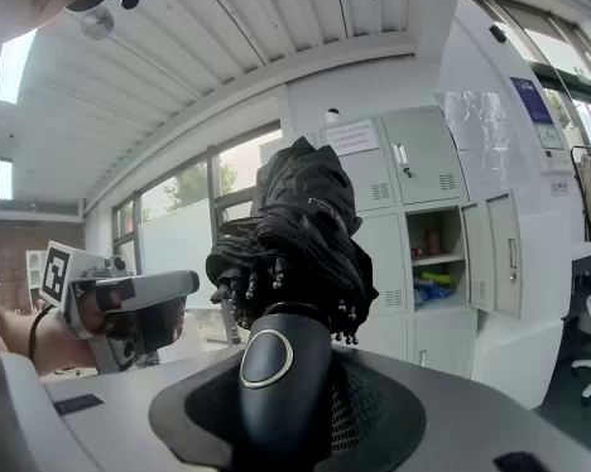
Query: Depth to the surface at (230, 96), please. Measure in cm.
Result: Roughly 147.5 cm from the viewpoint.
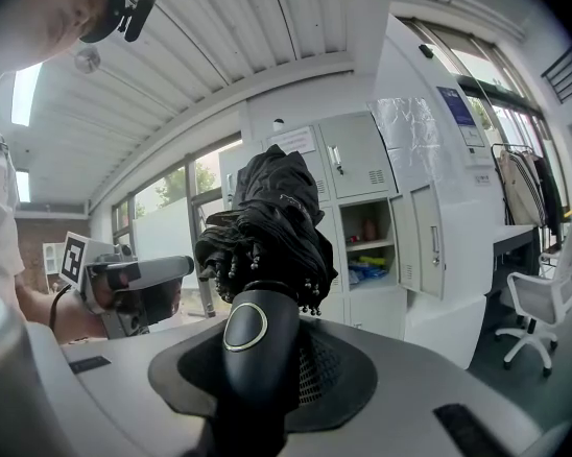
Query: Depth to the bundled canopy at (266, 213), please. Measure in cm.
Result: Roughly 10.2 cm from the viewpoint.
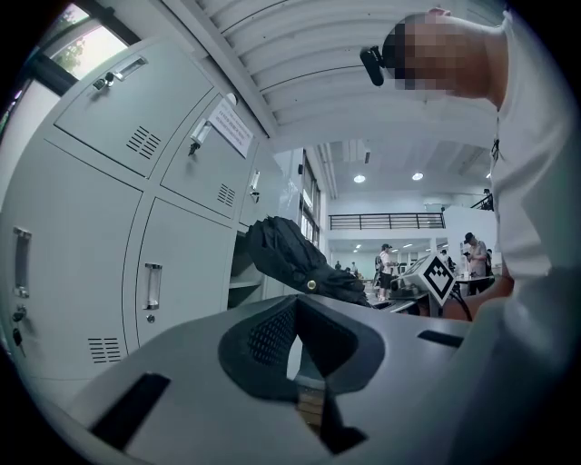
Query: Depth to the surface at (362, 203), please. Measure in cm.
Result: Roughly 607.2 cm from the viewpoint.
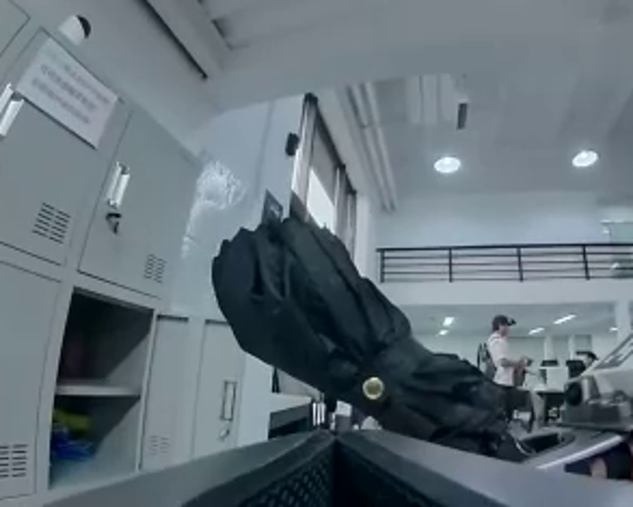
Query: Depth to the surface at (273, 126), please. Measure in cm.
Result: Roughly 255.0 cm from the viewpoint.
